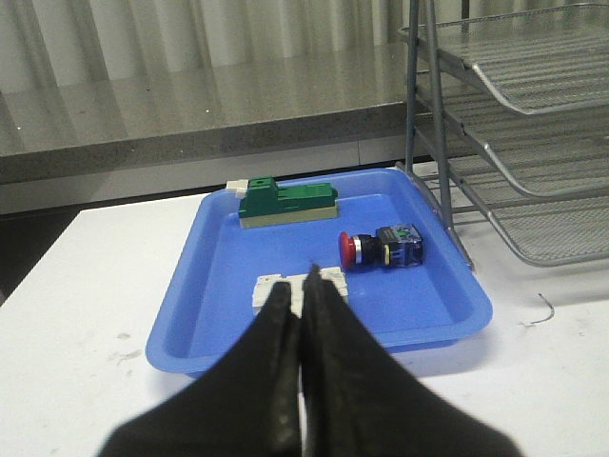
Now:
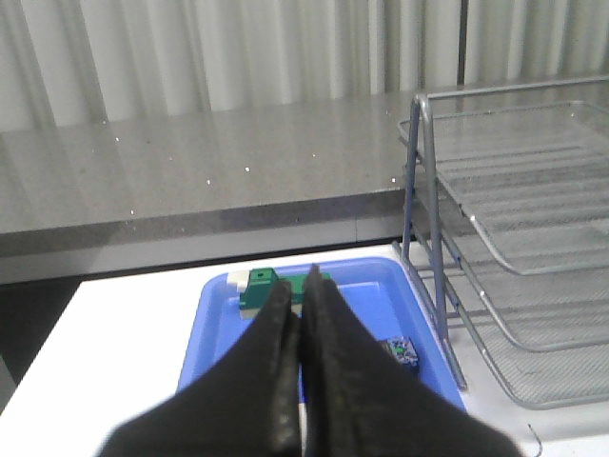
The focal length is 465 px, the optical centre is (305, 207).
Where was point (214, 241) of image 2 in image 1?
[214, 164]
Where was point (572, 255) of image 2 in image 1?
[582, 100]
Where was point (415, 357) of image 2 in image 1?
[418, 238]
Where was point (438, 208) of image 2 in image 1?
[440, 82]
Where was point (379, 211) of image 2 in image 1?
[382, 129]
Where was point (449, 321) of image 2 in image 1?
[455, 216]
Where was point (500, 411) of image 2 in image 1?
[510, 285]
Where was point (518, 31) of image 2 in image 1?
out of view
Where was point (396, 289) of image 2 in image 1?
[400, 193]
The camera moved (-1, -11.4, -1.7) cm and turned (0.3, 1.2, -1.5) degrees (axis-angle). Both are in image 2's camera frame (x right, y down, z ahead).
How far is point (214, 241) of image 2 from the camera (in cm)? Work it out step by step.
In image 1: (214, 164)
Lens distortion: small
Corrected for the turn = (214, 164) rotated by (-0.3, -1.2, 1.5) degrees = (205, 164)
Parallax in y = 164 - 241 = -77 px
Pixels from centre = 164 - 207 = -43 px
Depth = (focal length * move down - pixels from centre * move ahead) / parallax = (465 * (-11.4) - (-43) * (-1.7)) / (-77) = (-5301 - 73.1) / (-77) = -5374.1 / (-77) = 69.8 cm
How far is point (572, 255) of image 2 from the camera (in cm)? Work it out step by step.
In image 1: (582, 100)
Lens distortion: small
Corrected for the turn = (582, 100) rotated by (-0.3, -1.2, 1.5) degrees = (571, 111)
Parallax in y = 111 - 255 = -144 px
Pixels from centre = 111 - 207 = -96 px
Depth = (focal length * move down - pixels from centre * move ahead) / parallax = (465 * (-11.4) - (-96) * (-1.7)) / (-144) = (-5301 - 163.2) / (-144) = -5464.2 / (-144) = 37.9 cm
